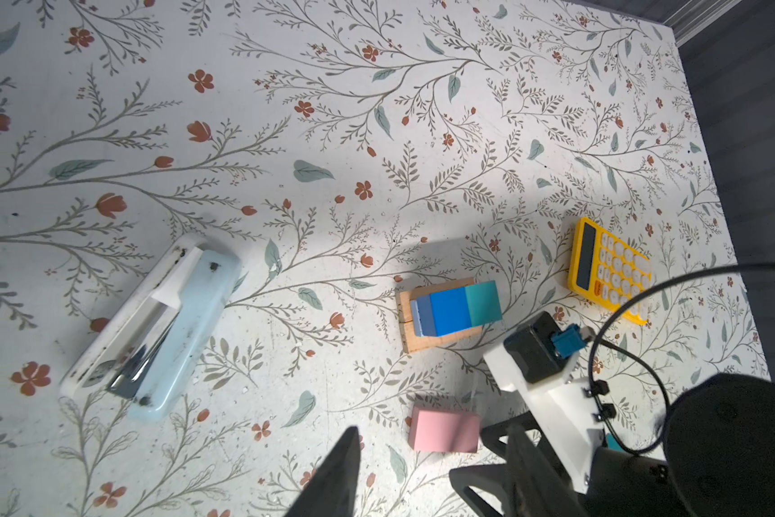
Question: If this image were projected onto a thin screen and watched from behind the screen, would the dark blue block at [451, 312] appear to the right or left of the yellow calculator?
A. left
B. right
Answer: B.

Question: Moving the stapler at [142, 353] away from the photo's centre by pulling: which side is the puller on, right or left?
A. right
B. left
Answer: B.

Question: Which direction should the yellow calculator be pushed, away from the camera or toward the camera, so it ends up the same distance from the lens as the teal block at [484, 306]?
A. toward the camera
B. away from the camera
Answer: A.

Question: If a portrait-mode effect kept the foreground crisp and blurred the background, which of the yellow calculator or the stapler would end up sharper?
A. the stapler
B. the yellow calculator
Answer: A.

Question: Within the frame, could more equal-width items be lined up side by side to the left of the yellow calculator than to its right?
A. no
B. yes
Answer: B.

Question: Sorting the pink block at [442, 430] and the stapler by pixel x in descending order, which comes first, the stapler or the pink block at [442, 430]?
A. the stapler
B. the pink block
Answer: B.

